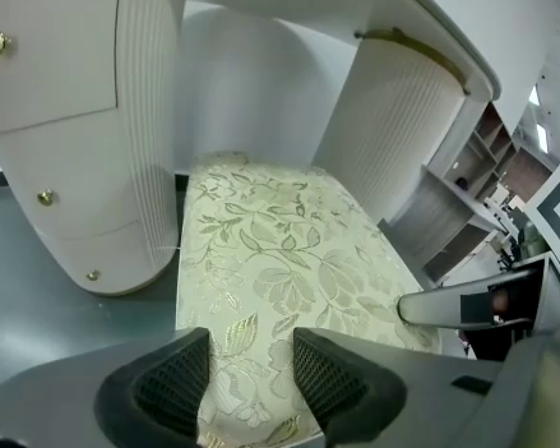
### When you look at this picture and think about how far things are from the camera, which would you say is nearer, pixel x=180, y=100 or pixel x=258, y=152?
pixel x=180, y=100

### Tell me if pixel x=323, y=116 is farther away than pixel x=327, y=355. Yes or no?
Yes

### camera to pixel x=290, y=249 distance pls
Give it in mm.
138

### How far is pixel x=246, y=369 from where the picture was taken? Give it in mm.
89

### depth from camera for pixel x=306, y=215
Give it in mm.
164

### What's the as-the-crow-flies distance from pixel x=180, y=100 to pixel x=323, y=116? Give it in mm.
538

